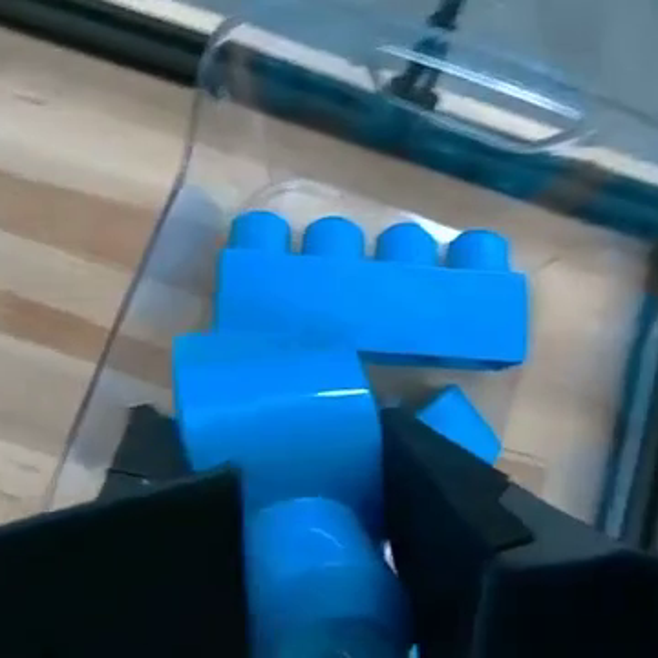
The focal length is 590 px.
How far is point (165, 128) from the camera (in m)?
0.29
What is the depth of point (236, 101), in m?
0.29
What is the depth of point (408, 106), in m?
0.28
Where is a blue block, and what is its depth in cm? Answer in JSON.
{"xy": [421, 311], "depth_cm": 24.6}
